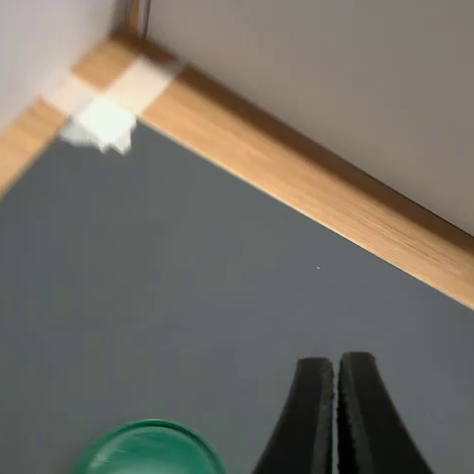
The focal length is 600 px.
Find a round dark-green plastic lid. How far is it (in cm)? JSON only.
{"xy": [148, 446], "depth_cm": 34.5}
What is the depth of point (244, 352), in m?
0.40
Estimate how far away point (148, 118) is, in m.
0.46
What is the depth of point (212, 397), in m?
0.37
